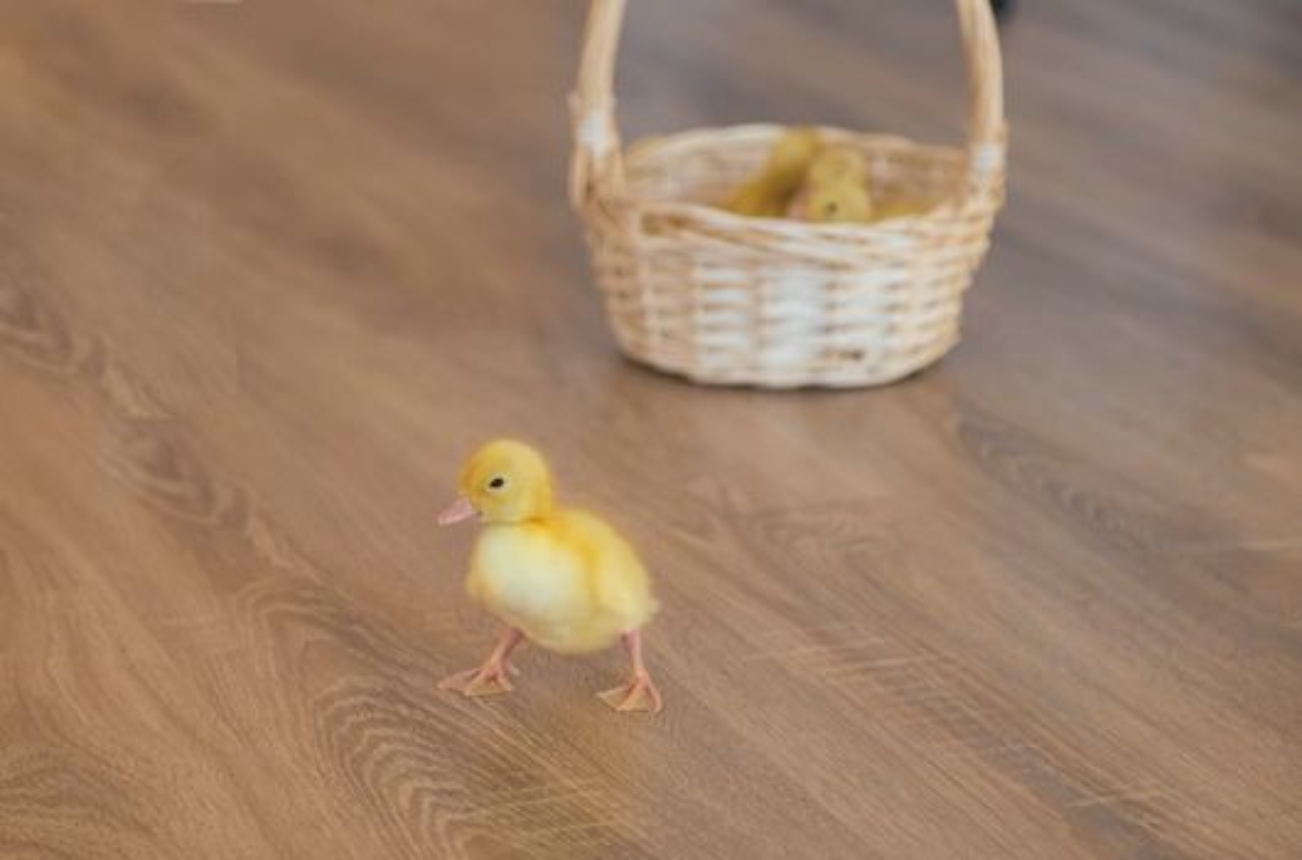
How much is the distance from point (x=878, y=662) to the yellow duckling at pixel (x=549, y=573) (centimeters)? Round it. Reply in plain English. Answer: It's about 22 cm.
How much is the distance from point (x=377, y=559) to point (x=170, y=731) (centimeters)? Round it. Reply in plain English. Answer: It's about 22 cm.
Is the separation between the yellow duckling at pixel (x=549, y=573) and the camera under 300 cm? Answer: Yes
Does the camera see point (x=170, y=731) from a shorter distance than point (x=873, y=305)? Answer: Yes
